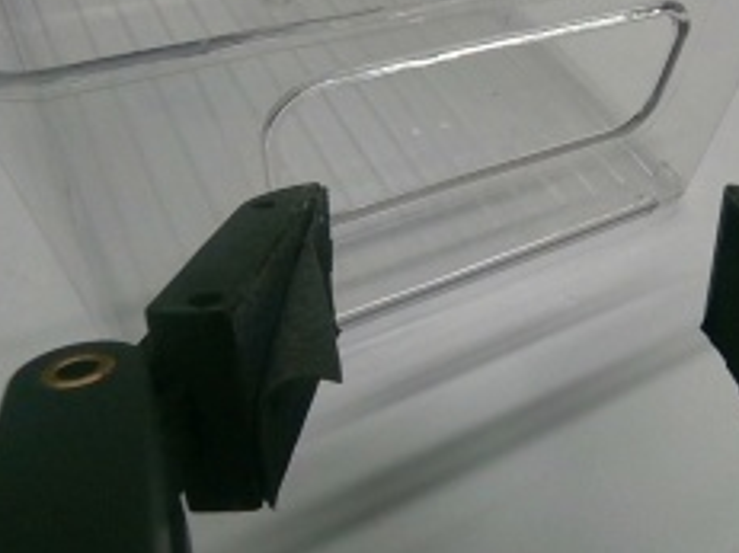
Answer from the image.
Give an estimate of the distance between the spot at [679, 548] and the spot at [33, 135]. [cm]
Around 13.1 cm

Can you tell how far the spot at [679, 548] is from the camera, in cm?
Around 13.0 cm

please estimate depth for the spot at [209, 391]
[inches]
Around 3.1 in

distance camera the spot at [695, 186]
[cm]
Around 19.4 cm

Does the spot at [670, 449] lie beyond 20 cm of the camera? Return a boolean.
False

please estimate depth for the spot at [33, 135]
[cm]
Around 9.5 cm

